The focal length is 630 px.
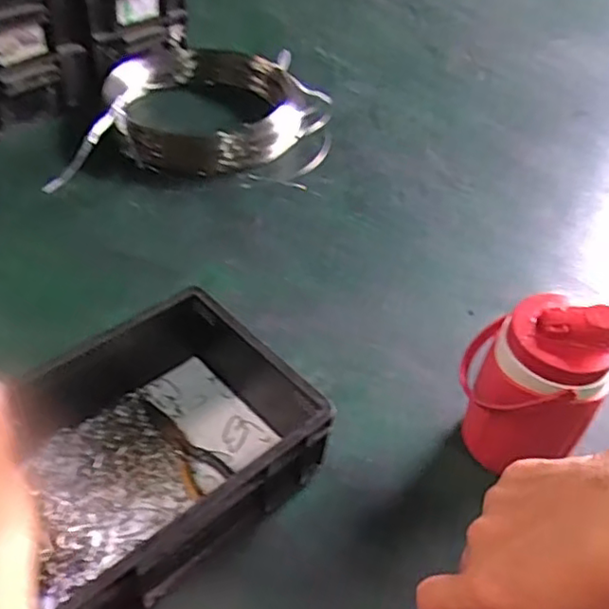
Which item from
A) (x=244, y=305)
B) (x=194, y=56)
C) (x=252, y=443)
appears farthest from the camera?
(x=194, y=56)

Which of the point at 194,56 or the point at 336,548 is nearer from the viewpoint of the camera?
the point at 336,548

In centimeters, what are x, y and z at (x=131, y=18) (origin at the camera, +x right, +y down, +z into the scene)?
(-35.3, -58.2, 128.5)

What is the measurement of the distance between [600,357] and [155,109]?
1004 mm

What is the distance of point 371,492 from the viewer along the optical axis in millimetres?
722

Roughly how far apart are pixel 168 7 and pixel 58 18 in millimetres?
281

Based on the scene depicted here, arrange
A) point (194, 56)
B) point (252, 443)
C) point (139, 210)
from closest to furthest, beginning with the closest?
point (252, 443) → point (139, 210) → point (194, 56)

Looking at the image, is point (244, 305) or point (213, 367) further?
point (244, 305)

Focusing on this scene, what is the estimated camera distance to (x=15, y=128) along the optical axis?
118.2 cm

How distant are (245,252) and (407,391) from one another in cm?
34.8

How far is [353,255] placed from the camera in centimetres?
100.7

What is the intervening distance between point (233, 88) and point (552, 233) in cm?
71.6

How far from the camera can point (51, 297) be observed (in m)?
0.916

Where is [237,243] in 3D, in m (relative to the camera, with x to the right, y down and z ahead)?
(-0.108, -0.097, 1.014)

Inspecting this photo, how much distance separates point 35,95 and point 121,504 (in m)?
0.853

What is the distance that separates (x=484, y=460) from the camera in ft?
2.336

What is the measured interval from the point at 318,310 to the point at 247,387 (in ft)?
0.592

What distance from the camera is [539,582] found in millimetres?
229

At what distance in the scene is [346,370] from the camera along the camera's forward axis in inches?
32.80

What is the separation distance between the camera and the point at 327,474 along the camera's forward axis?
2.370 ft

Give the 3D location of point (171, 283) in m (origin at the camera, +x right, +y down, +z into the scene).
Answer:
(-0.197, -0.031, 0.939)

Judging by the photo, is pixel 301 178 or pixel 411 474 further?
pixel 301 178

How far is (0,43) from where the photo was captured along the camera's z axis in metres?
1.097
